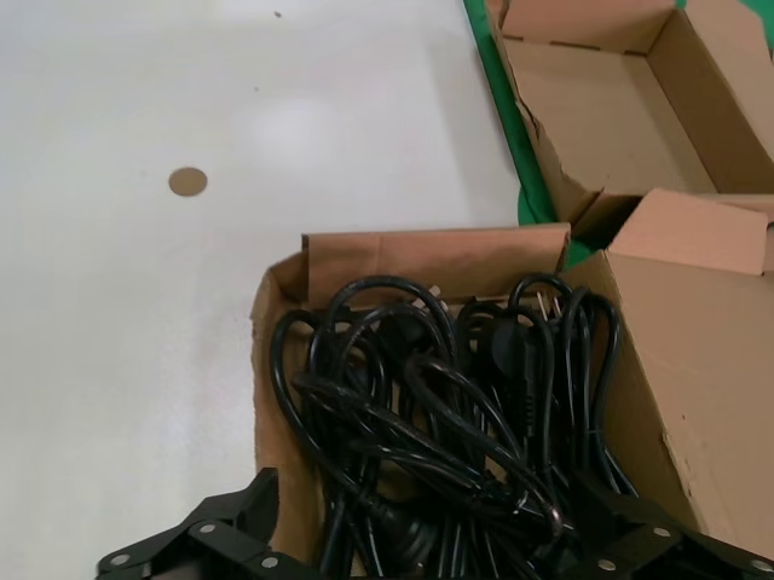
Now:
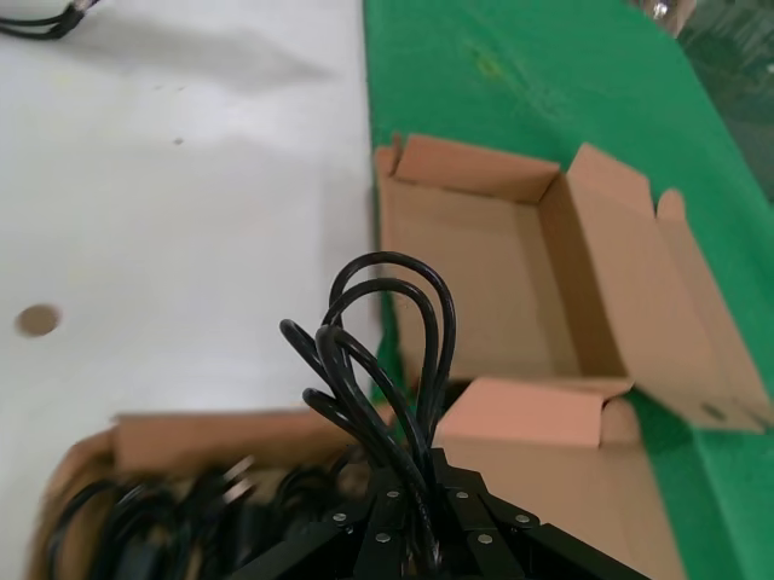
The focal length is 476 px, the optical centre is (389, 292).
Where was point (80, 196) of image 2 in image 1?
[196, 70]
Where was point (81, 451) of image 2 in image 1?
[274, 275]
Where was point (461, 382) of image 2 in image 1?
[630, 198]
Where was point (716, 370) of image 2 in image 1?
out of view
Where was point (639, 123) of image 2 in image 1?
out of view
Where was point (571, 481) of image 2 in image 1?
[742, 305]
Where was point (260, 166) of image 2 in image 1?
[362, 33]
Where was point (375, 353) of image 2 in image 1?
[517, 199]
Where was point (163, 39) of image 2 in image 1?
out of view
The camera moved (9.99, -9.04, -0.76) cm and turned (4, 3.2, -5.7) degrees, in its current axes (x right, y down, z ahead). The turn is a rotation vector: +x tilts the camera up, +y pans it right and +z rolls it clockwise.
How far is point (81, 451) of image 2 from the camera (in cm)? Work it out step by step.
Same point in image 1: (274, 275)
Lens distortion: small
With the camera's turn undone = (274, 275) rotated by (-4, -3.2, 5.7) degrees = (246, 295)
Parallax in x = 246 - 81 = 165 px
Pixels from centre = 246 - 389 = -143 px
Depth = (focal length * move right - pixels from centre * move ahead) / parallax = (476 * 9.99 - (-143) * (-0.76)) / 165 = (4755.24 - 108.68) / 165 = 4646.56 / 165 = 28.2 cm
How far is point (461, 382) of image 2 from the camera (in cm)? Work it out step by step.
Same point in image 1: (630, 198)
Lens distortion: small
With the camera's turn undone = (630, 198) rotated by (-4, -3.2, 5.7) degrees = (602, 256)
Parallax in x = 602 - 461 = 141 px
Pixels from centre = 602 - 389 = 213 px
Depth = (focal length * move right - pixels from centre * move ahead) / parallax = (476 * 9.99 - 213 * (-0.76)) / 141 = (4755.24 - (-161.88)) / 141 = 4917.12 / 141 = 34.9 cm
